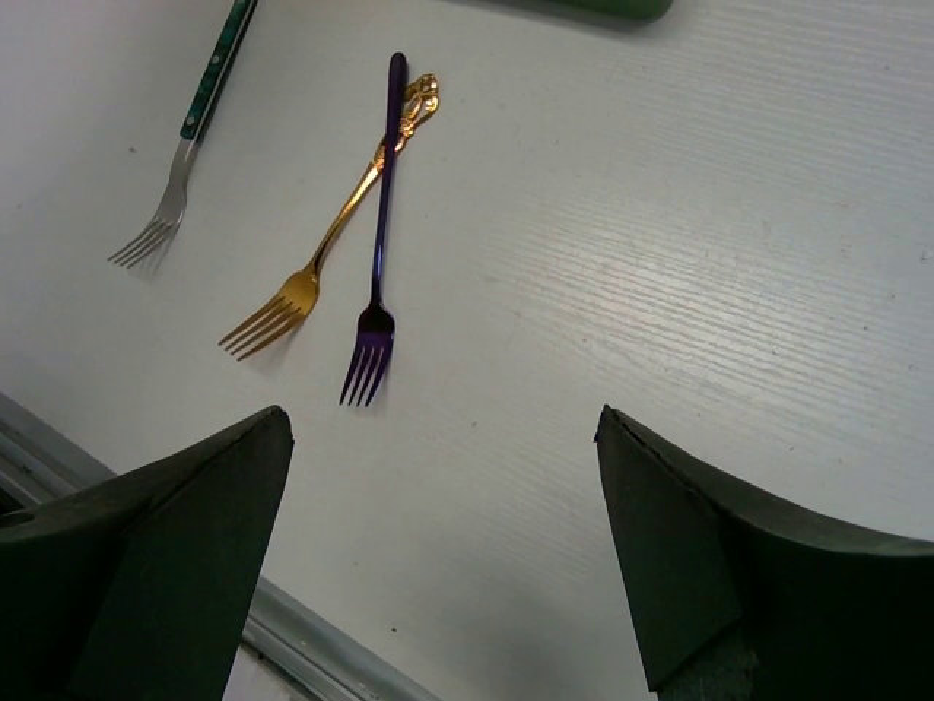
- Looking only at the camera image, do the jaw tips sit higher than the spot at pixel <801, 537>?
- Yep.
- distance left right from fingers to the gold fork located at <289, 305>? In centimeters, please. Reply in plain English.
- Measured sideways from the fingers, the position of the gold fork located at <289, 305> is 10.4 centimeters to the left.
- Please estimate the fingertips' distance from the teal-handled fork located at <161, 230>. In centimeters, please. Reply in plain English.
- Right now, the teal-handled fork located at <161, 230> is 34.1 centimeters from the gripper tips.
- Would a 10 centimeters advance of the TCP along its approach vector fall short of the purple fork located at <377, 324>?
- Yep
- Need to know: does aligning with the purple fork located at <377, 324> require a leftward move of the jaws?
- Yep
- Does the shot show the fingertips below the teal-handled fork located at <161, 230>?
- Yep.
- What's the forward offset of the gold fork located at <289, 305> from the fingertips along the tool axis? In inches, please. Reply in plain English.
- Looking down the gripper's axis, the fingertips are behind the gold fork located at <289, 305> by 6.4 inches.
